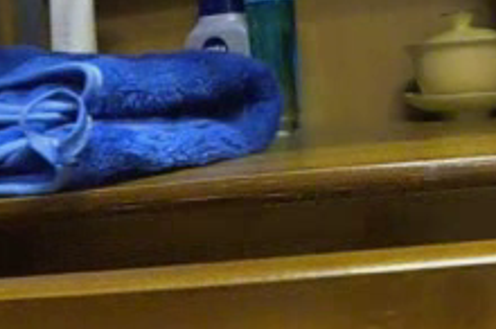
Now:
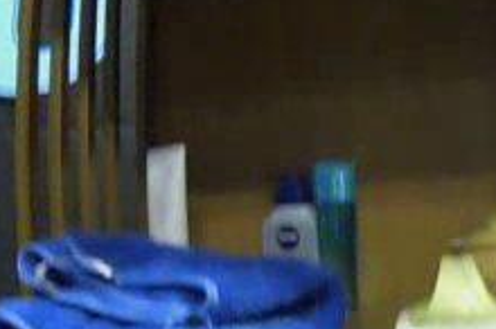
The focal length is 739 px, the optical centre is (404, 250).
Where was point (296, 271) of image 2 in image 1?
[213, 61]
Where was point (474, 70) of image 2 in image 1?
out of view
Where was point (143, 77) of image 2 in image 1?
out of view
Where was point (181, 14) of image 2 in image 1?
out of view
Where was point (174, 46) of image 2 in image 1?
out of view
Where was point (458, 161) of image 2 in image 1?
out of view
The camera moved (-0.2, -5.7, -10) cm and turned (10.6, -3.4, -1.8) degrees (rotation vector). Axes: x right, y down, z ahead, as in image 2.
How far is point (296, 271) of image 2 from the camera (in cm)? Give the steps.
In image 1: (213, 61)
Lens distortion: too large to triangulate
Estimated depth: about 46.8 cm
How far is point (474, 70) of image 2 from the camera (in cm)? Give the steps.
In image 1: out of view, so can't triangulate
Estimated depth: about 69.1 cm
